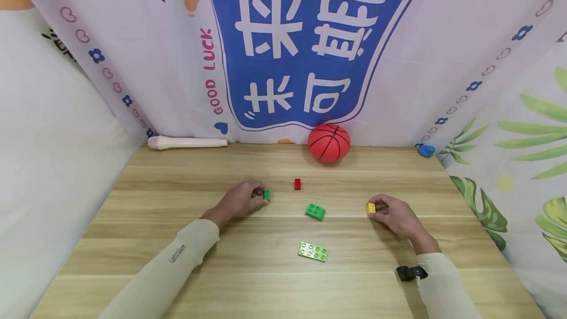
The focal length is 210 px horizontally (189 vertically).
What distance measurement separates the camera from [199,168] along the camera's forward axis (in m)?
0.619

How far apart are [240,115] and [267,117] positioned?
3.11 inches

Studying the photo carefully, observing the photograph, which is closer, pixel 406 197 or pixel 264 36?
pixel 264 36

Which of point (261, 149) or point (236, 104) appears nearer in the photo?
point (236, 104)

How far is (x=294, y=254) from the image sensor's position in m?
0.489

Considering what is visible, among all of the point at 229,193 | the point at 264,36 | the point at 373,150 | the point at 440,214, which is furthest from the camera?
the point at 373,150

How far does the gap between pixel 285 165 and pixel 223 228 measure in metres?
0.271

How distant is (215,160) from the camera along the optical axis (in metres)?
0.652

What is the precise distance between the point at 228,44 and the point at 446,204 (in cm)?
72.7

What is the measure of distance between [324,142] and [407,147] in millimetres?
372

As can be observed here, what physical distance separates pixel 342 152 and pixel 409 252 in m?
0.327

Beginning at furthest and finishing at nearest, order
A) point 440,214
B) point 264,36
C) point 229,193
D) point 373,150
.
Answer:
1. point 373,150
2. point 440,214
3. point 229,193
4. point 264,36

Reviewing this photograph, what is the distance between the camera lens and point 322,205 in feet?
1.923

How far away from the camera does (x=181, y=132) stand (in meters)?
0.695

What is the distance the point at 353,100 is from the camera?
61.2 cm

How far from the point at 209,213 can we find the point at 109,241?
0.829 feet

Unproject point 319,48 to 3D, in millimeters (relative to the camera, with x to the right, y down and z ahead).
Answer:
(65, -276, 476)

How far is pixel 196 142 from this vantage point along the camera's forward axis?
67.3 centimetres

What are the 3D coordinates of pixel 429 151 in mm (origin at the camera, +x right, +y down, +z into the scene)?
(475, -31, 729)

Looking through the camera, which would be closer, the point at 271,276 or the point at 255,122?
the point at 271,276

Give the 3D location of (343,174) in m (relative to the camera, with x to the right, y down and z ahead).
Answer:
(0.165, 0.052, 0.664)

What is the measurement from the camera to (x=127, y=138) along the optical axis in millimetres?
628

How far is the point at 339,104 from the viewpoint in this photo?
0.621 m
